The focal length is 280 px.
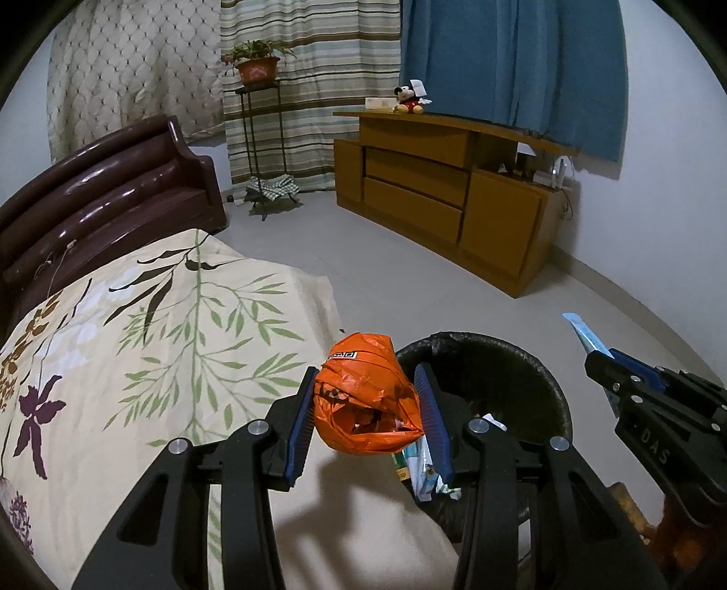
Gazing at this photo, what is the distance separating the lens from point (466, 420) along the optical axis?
0.08 metres

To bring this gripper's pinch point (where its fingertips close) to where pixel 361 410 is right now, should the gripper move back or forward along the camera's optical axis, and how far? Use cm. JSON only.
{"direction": "back", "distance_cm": 3.1}

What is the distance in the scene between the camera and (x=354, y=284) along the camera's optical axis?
1.22 meters

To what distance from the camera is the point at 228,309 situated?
8.60 inches

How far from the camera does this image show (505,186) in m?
0.91

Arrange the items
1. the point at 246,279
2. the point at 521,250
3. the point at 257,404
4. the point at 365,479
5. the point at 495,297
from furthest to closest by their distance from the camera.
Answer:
the point at 495,297 > the point at 521,250 > the point at 246,279 > the point at 257,404 > the point at 365,479

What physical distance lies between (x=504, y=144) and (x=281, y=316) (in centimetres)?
129.4

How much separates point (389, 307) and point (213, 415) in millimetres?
974

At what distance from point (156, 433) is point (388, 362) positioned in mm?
162

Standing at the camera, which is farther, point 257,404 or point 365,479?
point 257,404

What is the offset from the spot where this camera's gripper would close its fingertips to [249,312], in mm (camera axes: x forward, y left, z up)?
(84, 97, 29)

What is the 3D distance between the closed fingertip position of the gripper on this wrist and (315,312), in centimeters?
11.3

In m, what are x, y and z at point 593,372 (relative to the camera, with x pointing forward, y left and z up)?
(0.130, -0.143, -0.043)

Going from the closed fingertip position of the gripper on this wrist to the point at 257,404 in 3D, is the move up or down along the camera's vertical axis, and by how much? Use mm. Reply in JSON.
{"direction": "down", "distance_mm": 25}

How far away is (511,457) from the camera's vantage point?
0.200 feet

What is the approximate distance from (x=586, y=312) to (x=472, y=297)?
2.054 feet

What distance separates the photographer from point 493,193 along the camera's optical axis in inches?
38.00

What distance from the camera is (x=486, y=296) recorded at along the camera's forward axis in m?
1.15

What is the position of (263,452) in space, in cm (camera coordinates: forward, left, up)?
(6.9, 3.0, -4.3)

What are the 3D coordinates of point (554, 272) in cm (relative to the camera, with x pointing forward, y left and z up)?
(130.2, -103.9, 18.5)

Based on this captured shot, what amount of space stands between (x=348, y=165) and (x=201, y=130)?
1332 millimetres

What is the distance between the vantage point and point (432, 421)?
0.284ft

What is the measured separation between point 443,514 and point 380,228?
155.0 centimetres

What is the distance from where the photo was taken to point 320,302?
0.26m

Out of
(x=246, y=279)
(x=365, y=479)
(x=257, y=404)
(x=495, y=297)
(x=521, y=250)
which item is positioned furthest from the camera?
(x=495, y=297)

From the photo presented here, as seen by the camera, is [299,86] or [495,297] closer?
[495,297]
